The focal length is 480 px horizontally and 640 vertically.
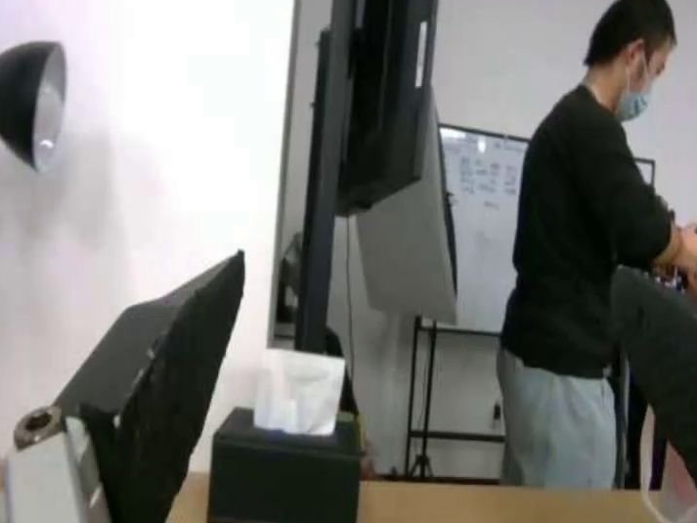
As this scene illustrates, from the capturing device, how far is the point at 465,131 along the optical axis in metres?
2.68

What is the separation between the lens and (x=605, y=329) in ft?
4.16

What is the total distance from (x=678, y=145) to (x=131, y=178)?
3.46m

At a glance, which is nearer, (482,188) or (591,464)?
(591,464)

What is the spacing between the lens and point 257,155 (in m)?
0.80

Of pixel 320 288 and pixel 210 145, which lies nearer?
pixel 210 145

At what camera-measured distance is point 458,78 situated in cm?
295.8

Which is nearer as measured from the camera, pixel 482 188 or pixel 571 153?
pixel 571 153

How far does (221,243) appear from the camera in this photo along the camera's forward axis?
791 mm

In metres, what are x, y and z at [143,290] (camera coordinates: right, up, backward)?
(-0.321, -0.036, -0.779)

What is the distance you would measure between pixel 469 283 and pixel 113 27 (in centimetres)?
224.6

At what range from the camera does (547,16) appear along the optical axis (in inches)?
117.97

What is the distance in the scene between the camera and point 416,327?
2792 mm

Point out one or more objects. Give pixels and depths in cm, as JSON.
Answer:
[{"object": "black tissue box", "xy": [285, 493], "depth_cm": 62.3}]

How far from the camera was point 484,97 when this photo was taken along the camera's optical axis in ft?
9.73

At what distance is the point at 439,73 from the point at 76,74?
8.106 feet

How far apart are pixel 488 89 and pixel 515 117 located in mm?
223

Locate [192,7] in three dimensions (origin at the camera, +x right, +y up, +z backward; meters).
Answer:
(-0.246, 0.303, -0.789)
